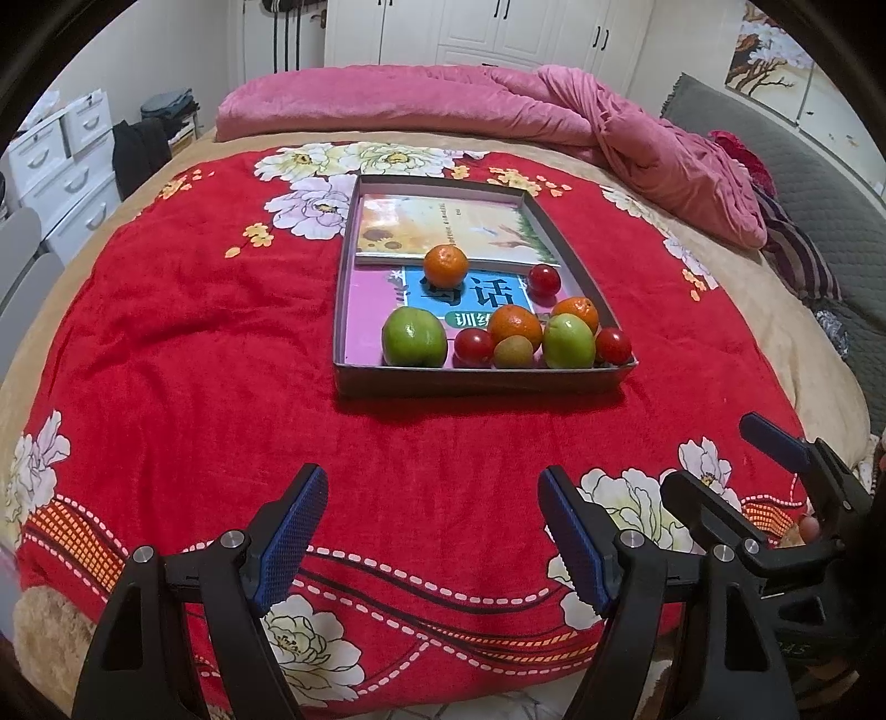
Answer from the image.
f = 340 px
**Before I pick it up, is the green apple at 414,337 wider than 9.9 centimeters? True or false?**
false

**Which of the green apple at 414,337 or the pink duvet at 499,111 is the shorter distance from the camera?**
The green apple is closer.

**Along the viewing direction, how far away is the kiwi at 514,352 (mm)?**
217 millimeters.

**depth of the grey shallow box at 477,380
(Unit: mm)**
About 219 millimeters.

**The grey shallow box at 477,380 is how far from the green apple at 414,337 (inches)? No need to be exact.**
About 2 inches.

